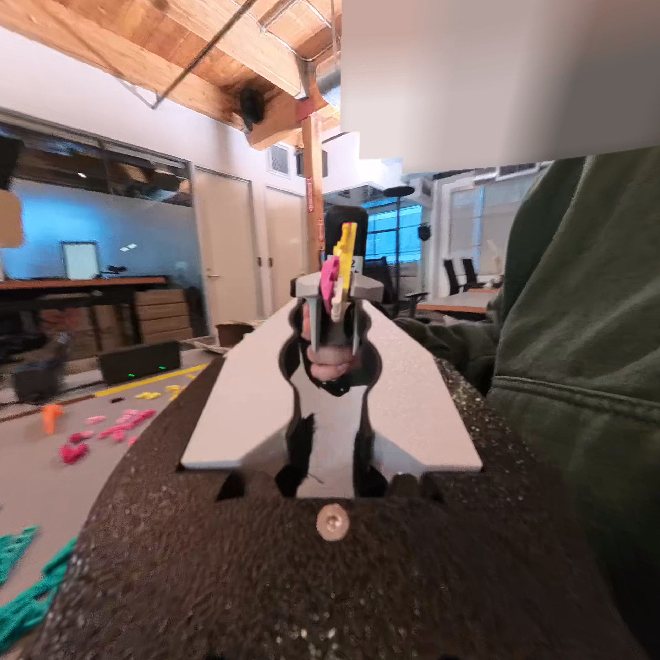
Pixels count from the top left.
Query: I want to know how far point (651, 271) is from the camera.
[A] 0.12 m [B] 0.08 m
Result: [A] 0.12 m
Query: In this picture, how far from the camera is point (513, 564)?
[A] 0.04 m [B] 0.03 m [C] 0.02 m
Result: [A] 0.04 m
Query: What's the distance from my viewpoint to point (50, 338)?
[A] 0.82 m [B] 0.39 m [C] 1.73 m
Result: [C] 1.73 m
